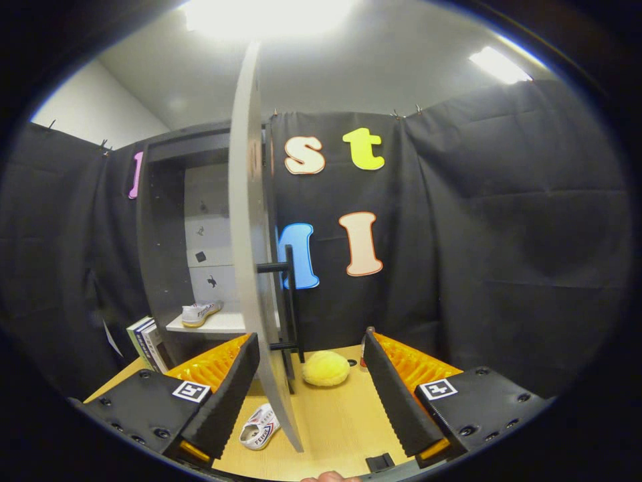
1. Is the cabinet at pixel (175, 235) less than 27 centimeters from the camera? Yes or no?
No.
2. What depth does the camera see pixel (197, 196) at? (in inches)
28.7 inches or so.
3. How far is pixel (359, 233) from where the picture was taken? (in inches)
I'd estimate 33.9 inches.
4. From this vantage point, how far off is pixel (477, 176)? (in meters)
Depth: 0.593 meters.
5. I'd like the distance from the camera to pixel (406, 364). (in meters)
Pixel (406, 364) sits about 0.093 meters away.
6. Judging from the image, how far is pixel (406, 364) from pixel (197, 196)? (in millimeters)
Approximately 862 millimeters.
